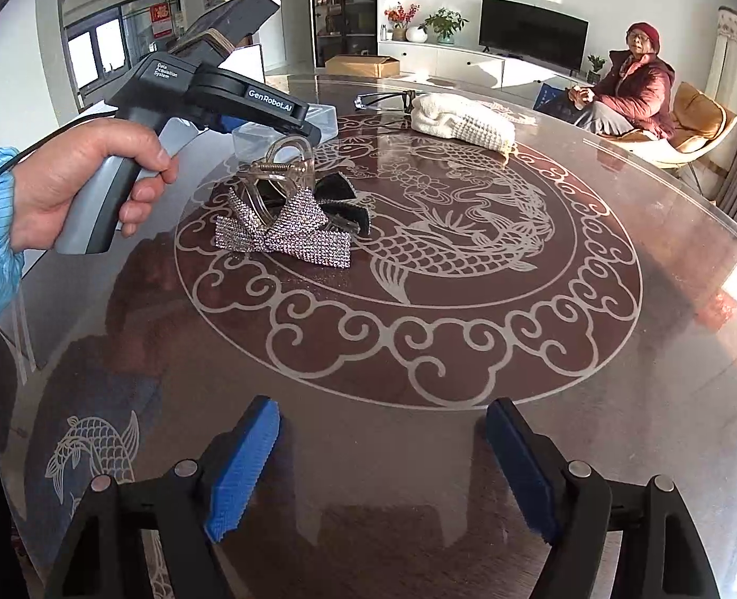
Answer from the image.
Which one is more in the foreground, pixel column 147, row 238 or pixel column 604, row 407?
pixel column 604, row 407

How far from the camera would you say pixel column 180, row 290 is in centimeters? Just the number.
17.8

Would you say pixel column 499, row 571 or pixel column 576, row 530 is farther from the camera?
pixel column 499, row 571

Give me the range from the camera to pixel column 237, row 347. In centimeters, please. Just the number.
15.1

dist pixel column 604, row 407 to pixel column 237, row 347 in centimeters? Just the number.
18.4

Depth of pixel column 100, row 338 from the viewer in centimeters? Just the number.
15.6

